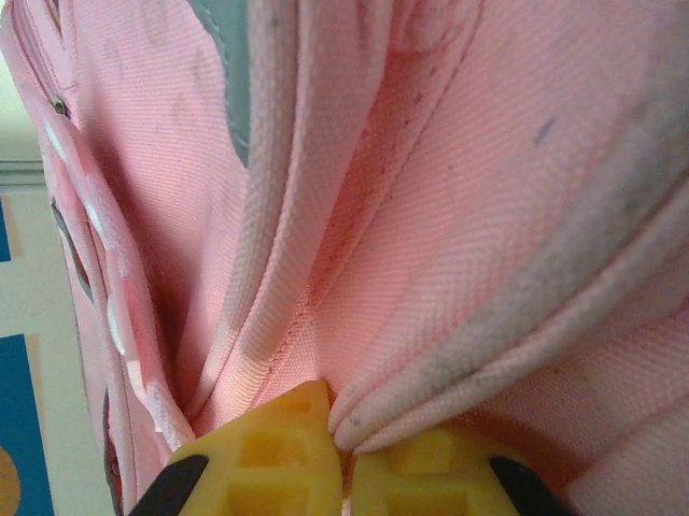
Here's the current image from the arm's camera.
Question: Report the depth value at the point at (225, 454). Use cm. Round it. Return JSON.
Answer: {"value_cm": 6}

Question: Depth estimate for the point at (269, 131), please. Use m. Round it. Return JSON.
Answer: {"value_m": 0.06}

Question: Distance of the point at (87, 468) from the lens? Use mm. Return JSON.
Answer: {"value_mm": 623}

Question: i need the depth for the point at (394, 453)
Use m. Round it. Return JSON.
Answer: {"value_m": 0.06}

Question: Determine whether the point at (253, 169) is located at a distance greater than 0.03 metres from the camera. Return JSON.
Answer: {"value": true}

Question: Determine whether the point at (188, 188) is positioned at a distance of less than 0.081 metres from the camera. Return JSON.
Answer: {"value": false}

